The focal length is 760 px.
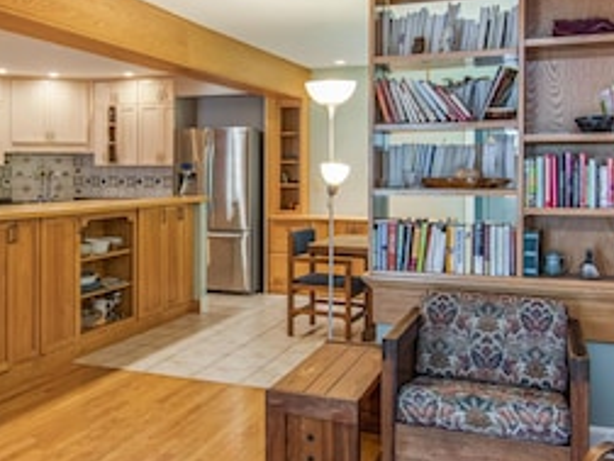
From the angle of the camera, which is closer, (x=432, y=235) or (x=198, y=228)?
(x=432, y=235)

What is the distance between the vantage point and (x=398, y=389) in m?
3.15

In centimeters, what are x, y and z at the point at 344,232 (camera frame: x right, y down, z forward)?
(33, 1, 747)

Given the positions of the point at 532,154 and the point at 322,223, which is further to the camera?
the point at 322,223

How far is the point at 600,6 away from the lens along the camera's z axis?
3797 millimetres

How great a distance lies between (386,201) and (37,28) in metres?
1.97

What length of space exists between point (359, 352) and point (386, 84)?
1336 mm

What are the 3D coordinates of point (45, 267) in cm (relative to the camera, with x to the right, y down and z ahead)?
(-168, 23, 469)

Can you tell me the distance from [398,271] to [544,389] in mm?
879

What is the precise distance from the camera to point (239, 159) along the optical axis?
7.87 meters

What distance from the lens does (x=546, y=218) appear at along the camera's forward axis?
3.90 m

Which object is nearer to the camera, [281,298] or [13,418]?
[13,418]

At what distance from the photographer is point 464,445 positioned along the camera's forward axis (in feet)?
10.1

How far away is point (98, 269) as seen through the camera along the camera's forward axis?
5.77m

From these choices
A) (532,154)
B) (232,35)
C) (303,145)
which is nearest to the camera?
(532,154)

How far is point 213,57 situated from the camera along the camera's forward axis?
18.1 ft

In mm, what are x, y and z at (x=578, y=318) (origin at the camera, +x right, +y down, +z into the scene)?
(1186, 379, 3687)

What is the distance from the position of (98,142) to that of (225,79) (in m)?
2.70

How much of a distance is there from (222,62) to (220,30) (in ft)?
0.85

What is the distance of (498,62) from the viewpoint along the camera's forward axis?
150 inches

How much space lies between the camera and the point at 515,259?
3.77 meters

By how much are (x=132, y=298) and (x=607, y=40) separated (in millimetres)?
3798

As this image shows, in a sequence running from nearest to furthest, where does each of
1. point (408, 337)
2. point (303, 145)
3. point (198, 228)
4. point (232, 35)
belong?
point (408, 337) → point (232, 35) → point (198, 228) → point (303, 145)
